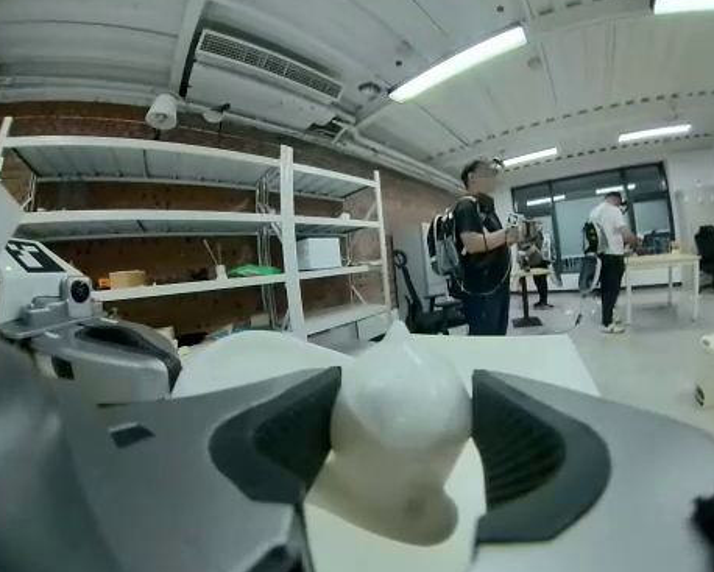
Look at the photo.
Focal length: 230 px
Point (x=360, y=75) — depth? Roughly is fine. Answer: ~1.79 m
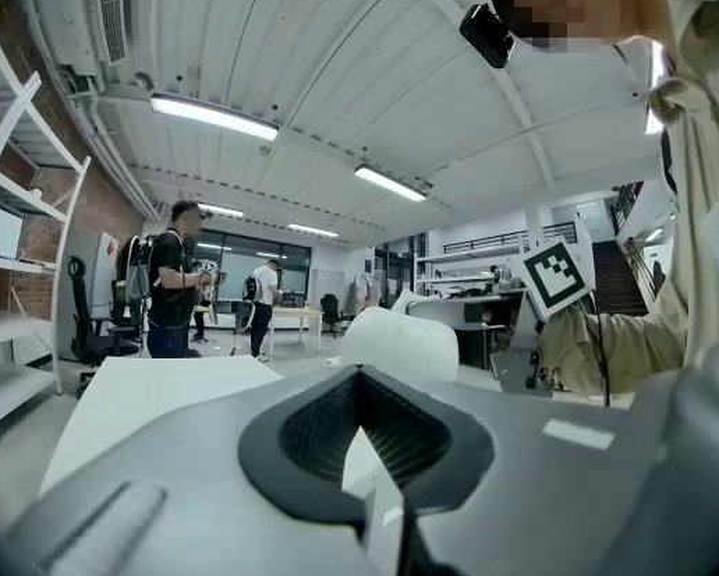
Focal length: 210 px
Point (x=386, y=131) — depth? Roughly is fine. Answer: ~1.96 m
